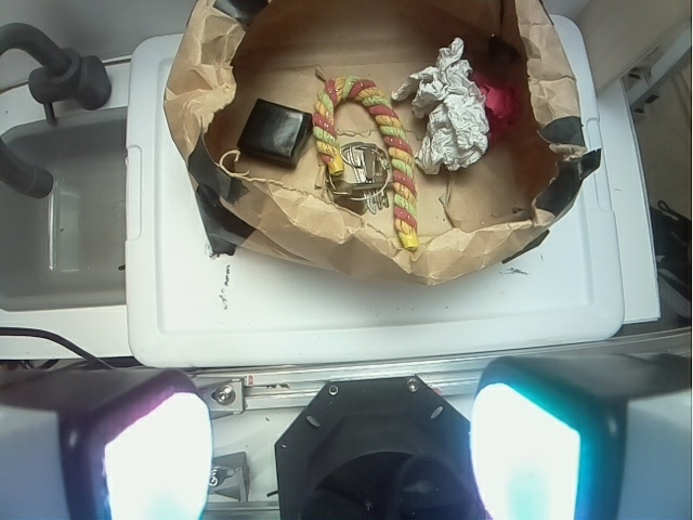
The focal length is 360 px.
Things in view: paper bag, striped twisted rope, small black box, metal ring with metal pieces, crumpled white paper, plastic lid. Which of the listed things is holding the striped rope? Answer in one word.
Bag
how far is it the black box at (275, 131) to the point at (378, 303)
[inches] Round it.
Close to 6 in.
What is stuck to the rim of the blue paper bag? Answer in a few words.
Black tape, but the bag is brown.
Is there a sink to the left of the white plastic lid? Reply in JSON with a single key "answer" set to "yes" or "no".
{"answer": "yes"}
